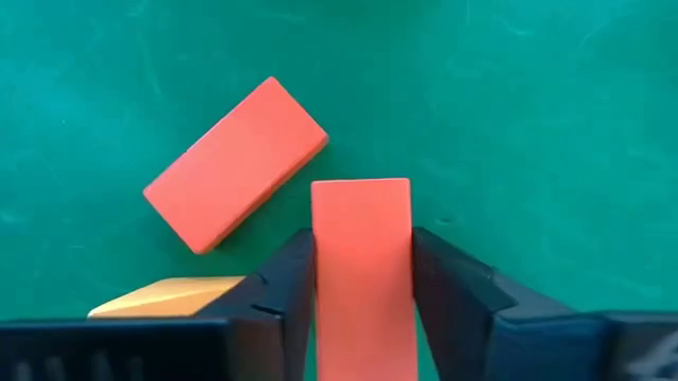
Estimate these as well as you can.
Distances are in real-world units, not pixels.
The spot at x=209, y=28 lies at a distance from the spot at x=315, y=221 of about 0.10 metres.
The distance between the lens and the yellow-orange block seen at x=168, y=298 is 0.10 metres.
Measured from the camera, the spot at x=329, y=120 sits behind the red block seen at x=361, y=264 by 0.04 metres.
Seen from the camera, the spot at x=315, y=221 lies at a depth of 0.10 metres.
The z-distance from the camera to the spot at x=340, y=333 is 0.09 metres.
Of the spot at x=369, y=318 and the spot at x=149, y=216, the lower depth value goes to the spot at x=369, y=318.
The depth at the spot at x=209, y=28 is 0.14 metres.
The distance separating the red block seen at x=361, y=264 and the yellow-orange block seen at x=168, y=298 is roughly 0.06 metres.
